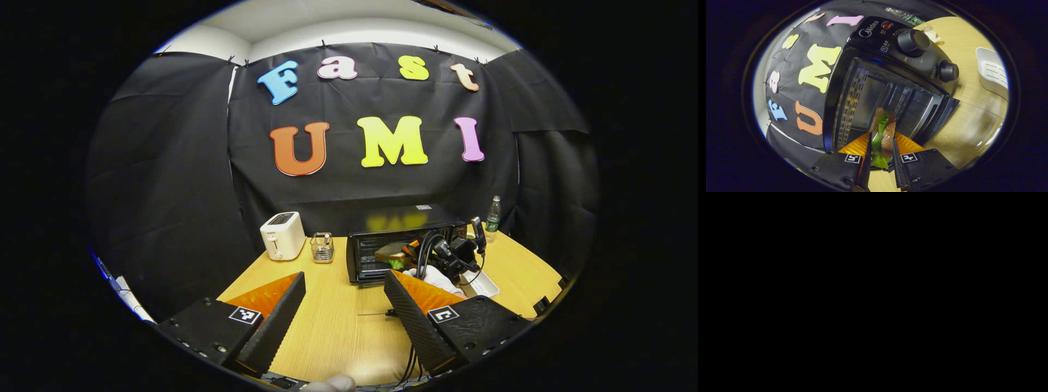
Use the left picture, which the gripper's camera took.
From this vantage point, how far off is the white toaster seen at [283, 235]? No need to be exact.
Approximately 57 centimetres.

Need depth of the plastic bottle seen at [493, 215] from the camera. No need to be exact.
Approximately 50 centimetres.

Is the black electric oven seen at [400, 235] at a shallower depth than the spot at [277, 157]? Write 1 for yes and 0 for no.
1

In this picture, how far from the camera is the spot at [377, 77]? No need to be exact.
Approximately 74 centimetres.

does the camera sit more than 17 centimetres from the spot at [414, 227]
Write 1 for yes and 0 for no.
1

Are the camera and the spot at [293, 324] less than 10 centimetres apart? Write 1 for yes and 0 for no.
0

